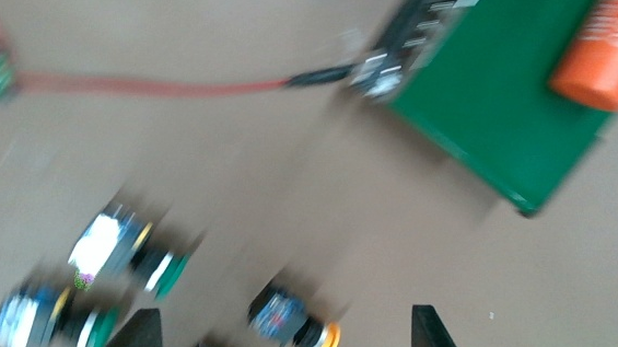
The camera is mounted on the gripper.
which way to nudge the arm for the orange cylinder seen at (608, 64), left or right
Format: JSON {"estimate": "right"}
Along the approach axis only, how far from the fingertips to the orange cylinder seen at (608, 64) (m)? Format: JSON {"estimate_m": 0.124}
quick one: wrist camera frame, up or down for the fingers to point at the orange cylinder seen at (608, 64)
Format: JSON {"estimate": "up"}
